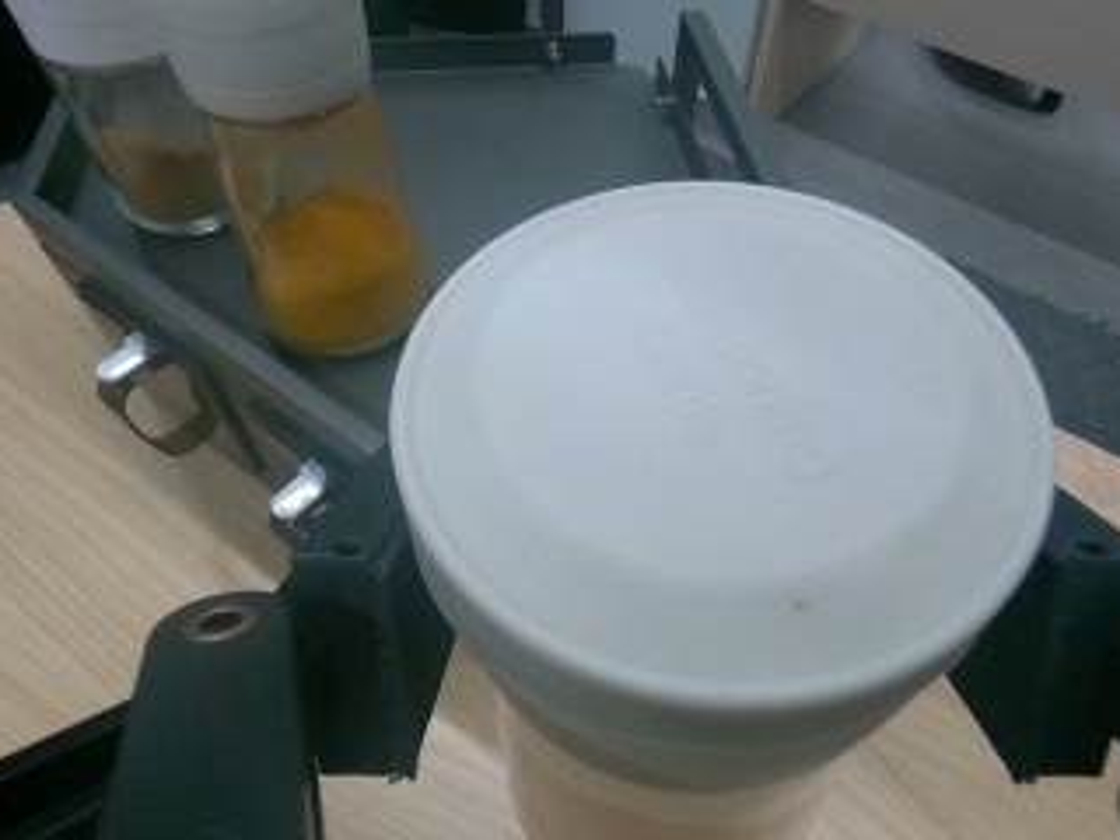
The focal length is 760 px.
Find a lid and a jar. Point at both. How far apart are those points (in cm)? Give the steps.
Lid: at (726, 428), depth ≈ 6.5 cm
Jar: at (271, 64), depth ≈ 19.3 cm
Gap across the image ≈ 13.4 cm
Depth gap = 19.3 − 6.5 = 12.8 cm
Straight-line distance = √(gap across the image² + depth gap²) = √(13.4² + 12.8²) = 18.5 cm
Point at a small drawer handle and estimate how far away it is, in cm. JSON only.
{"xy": [127, 369], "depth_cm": 28.9}
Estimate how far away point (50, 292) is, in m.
0.440
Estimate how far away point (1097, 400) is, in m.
1.205
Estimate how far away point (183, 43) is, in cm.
19.1
